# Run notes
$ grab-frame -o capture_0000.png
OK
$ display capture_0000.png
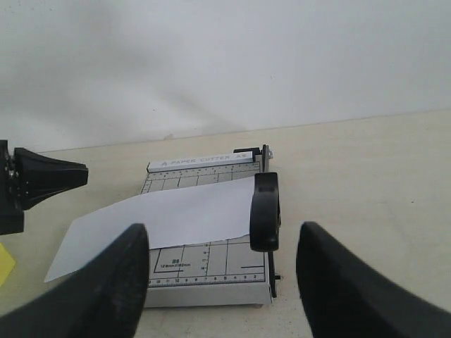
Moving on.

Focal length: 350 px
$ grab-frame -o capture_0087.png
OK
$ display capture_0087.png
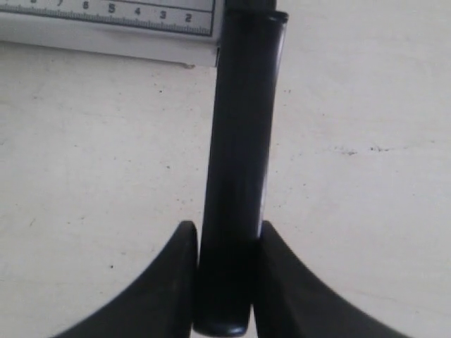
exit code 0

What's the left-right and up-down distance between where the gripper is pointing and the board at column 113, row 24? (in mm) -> 45 millimeters to the left, then 71 millimeters up
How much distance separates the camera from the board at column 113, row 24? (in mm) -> 146 millimeters
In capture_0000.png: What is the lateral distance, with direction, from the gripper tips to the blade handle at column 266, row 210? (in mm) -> 29 millimeters to the right
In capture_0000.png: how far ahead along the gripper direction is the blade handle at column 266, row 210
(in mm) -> 96 millimeters
